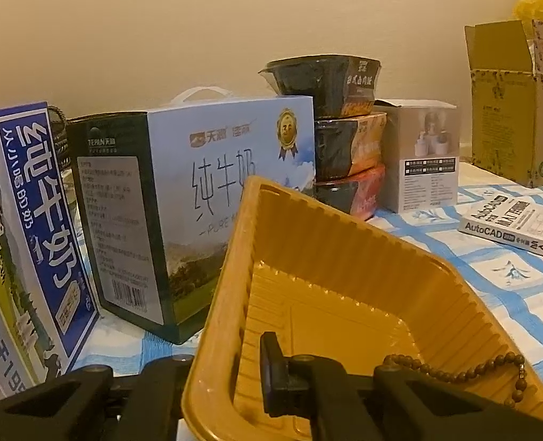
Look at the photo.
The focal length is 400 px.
Q1. Estimate the camera's range to the yellow plastic tray at (310, 247). [cm] A rough figure will do. Answer in JSON.
A1. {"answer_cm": 33}

Q2. what depth is point (48, 167) at
[cm] A rough figure will do. Answer in JSON.
A2. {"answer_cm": 30}

Q3. Please report the distance between the lens and point (213, 24). [cm] A rough figure will do. Answer in JSON.
A3. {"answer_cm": 104}

Q4. quick q: point (311, 329) farther from cam than point (480, 374)? Answer in JSON.
A4. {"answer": true}

Q5. Depth reading at point (68, 288)? [cm] A rough figure will do. Answer in JSON.
A5. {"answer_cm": 32}

Q6. Work out how much farther point (274, 3) lies from the camera than point (95, 249) does. [cm] A rough figure will do. Answer in JSON.
A6. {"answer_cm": 69}

Q7. Checking: how far is the yellow plastic tray at (310, 247) from point (213, 24)? [cm] A rough figure will do. Answer in JSON.
A7. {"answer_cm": 94}

